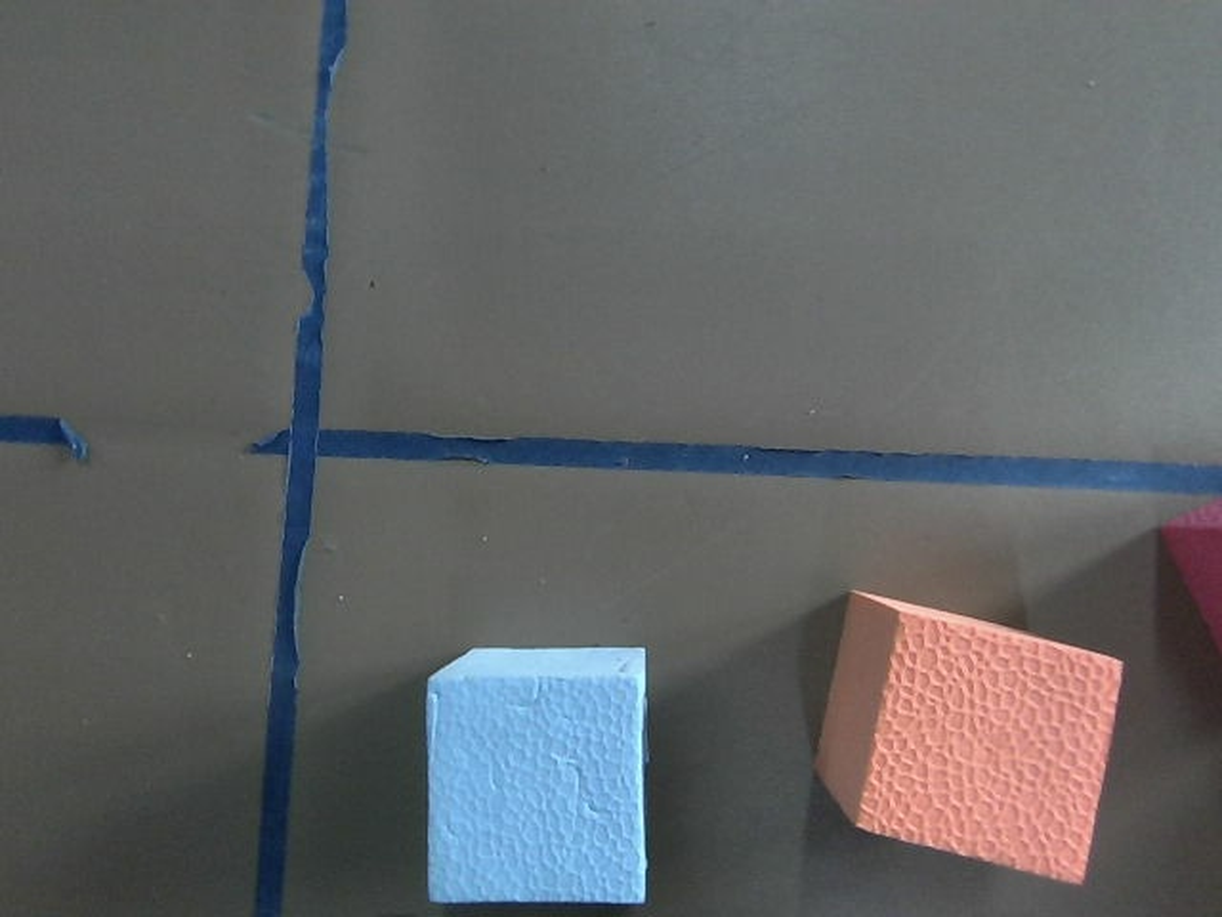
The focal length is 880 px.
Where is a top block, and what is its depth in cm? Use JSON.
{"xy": [965, 740], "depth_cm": 23.3}
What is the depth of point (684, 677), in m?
0.298
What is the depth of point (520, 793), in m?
0.239
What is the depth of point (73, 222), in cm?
32.0
